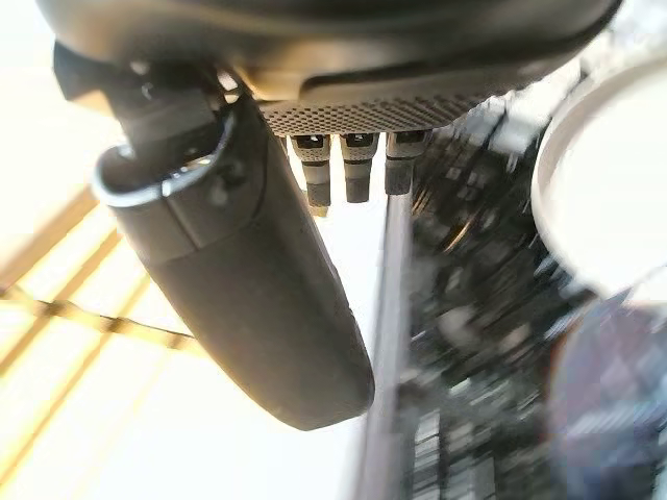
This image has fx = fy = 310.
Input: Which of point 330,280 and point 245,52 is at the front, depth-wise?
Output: point 245,52
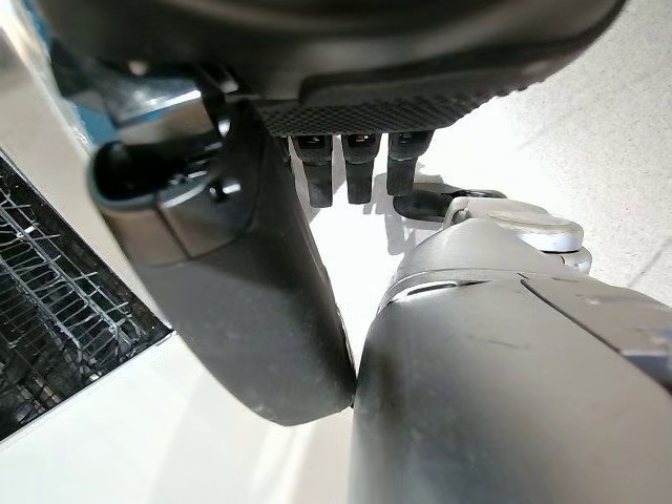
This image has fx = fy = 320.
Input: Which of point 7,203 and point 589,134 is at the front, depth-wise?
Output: point 589,134
